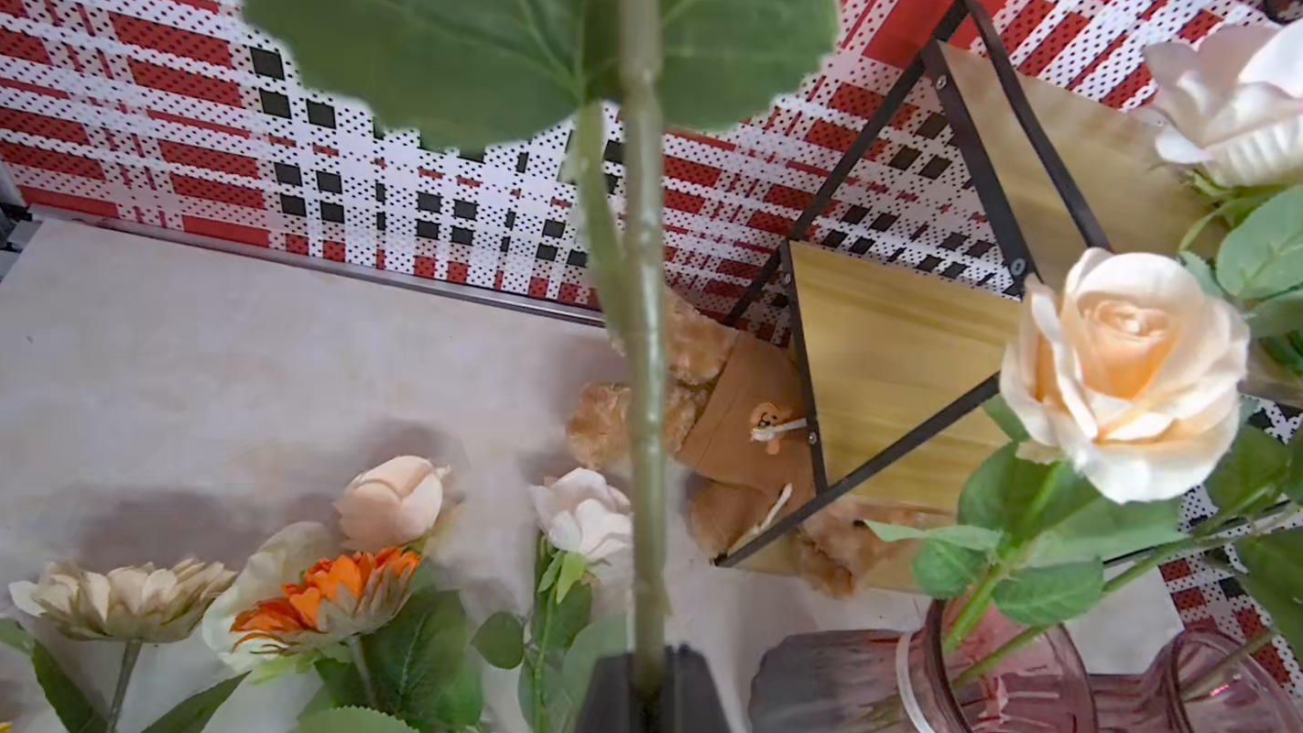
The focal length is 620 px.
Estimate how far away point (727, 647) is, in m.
0.492
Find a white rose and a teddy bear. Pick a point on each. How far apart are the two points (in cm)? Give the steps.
White rose: at (1122, 360), depth ≈ 18.5 cm
Teddy bear: at (731, 432), depth ≈ 49.4 cm
Difference across the image ≈ 9.9 cm
Depth difference = 49.4 - 18.5 = 30.9 cm
Straight-line distance = √(difference across the image² + depth difference²) = √(9.9² + 30.9²) = 32.4 cm
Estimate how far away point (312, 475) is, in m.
0.457
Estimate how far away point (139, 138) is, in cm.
47.4
